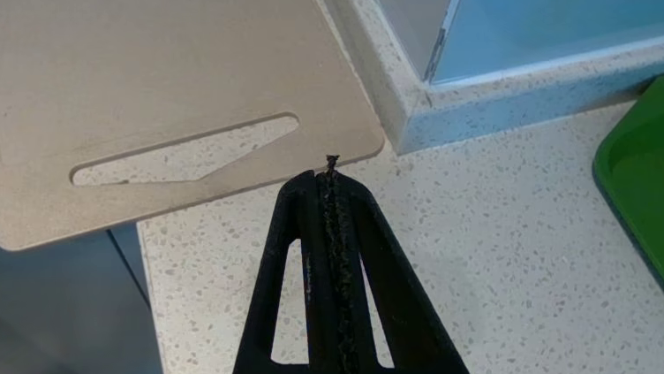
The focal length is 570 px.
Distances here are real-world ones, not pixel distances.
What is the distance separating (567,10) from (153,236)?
266 millimetres

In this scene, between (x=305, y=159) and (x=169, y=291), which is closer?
(x=169, y=291)

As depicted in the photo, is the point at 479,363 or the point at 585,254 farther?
the point at 585,254

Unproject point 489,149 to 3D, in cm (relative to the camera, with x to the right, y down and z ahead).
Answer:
(10.0, -2.3, 38.1)

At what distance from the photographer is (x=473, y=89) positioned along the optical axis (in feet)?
1.149

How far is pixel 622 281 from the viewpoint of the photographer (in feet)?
1.122

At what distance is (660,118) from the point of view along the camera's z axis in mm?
381

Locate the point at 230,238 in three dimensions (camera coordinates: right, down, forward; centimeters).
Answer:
(-6.1, 3.1, 33.1)

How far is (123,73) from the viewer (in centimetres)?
38.3

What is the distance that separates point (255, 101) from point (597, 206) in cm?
22.6

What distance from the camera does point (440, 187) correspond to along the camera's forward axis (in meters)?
0.363

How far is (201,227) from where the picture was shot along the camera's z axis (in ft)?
1.092

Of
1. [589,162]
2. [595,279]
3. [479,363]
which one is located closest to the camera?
[479,363]

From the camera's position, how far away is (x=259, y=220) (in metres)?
0.338

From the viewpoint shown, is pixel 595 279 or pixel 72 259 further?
pixel 72 259

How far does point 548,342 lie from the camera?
316 mm

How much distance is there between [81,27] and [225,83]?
12.1cm

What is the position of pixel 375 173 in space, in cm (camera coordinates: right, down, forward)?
(2.6, -0.8, 36.3)

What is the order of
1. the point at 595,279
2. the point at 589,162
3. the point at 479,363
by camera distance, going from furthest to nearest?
the point at 589,162 → the point at 595,279 → the point at 479,363

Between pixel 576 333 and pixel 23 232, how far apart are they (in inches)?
12.66

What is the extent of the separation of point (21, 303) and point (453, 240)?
13.91 inches

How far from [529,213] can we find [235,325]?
0.625ft

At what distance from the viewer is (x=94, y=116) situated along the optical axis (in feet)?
1.195
